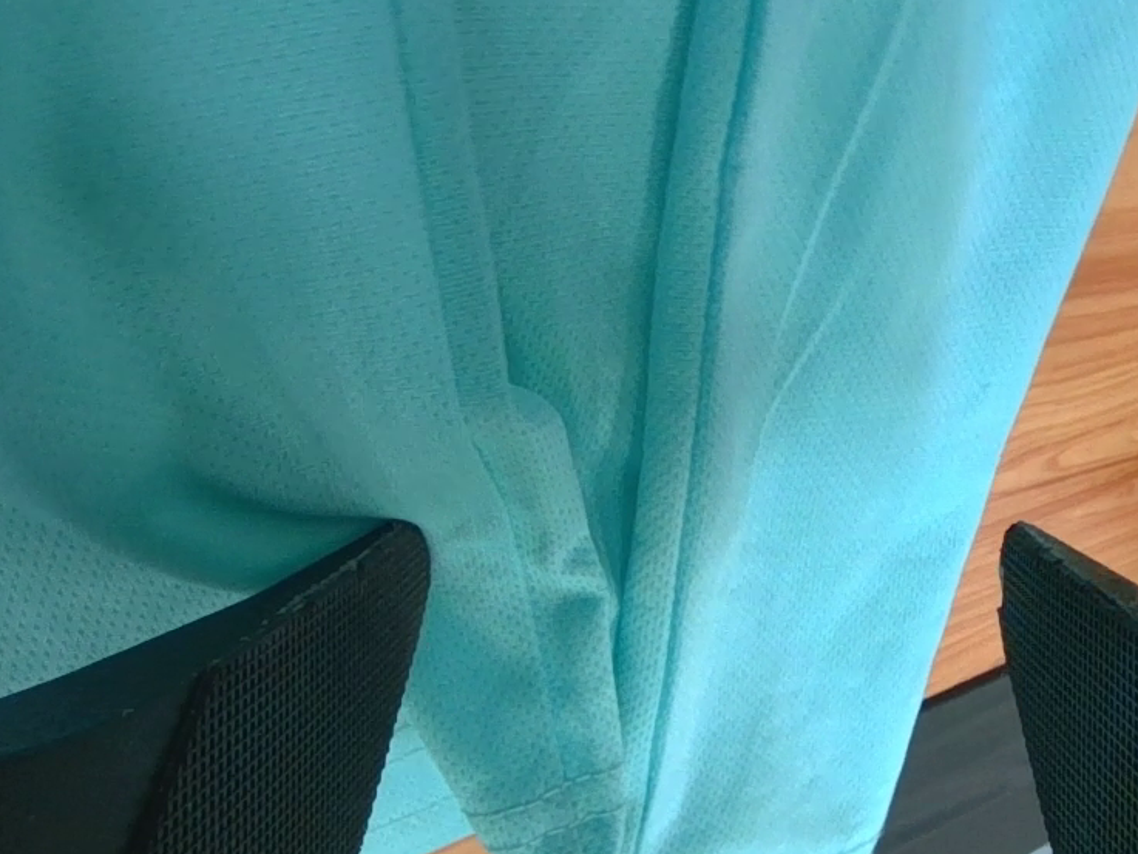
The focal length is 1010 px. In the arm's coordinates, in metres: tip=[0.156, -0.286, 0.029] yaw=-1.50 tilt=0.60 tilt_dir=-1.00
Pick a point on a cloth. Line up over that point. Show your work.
Cloth: pixel (488, 196)
Where the gripper would land: (676, 510)
Gap right in the picture ≈ -0.019 m
Gap up in the picture ≈ 0.051 m
Picture right, in the arm's axes = (cos(yaw), sin(yaw)) = (cos(-1.50), sin(-1.50)) = (0.071, -0.997)
Picture up, in the arm's axes = (-sin(yaw), cos(yaw)) = (0.997, 0.071)
Move = gap right * picture right + gap up * picture up = -0.019 * (0.071, -0.997) + 0.051 * (0.997, 0.071) = (0.049, 0.023) m
Target = tip + move = (0.156, -0.286) + (0.049, 0.023) = (0.205, -0.263) m
Length of the move = sqrt(0.049^2 + 0.023^2) = 0.054 m
Lined up before moving (within 0.02 m)? 0.054 >= 0.02, so no
